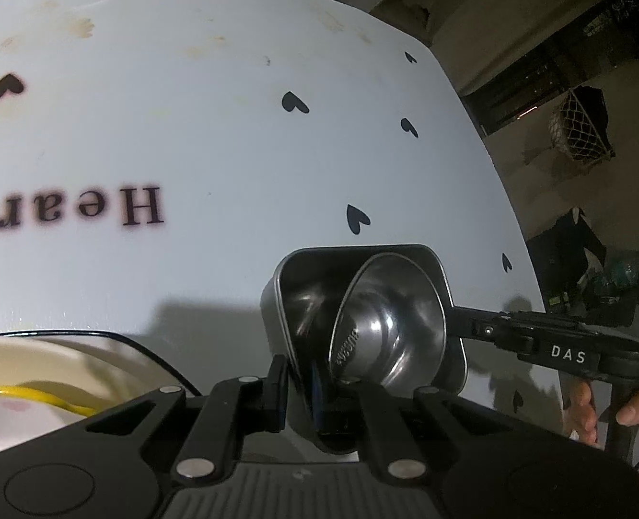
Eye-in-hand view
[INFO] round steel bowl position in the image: 393,315
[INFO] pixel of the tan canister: no tan canister visible
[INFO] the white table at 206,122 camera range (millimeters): 234
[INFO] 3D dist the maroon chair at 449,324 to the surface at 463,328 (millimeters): can't see any maroon chair
